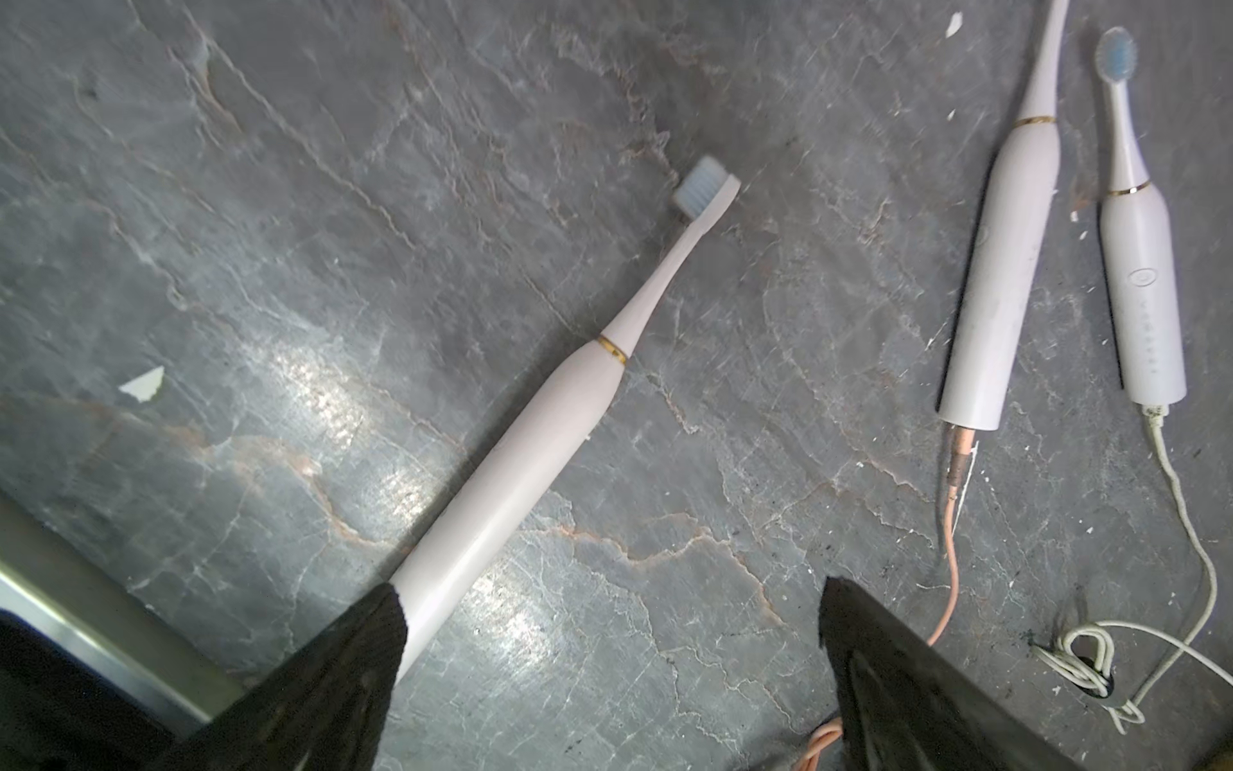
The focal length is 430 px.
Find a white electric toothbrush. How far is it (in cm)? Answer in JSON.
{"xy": [485, 512], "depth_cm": 14.4}
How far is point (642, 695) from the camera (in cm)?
20.9
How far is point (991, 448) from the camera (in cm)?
25.3
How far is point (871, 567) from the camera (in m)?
0.242
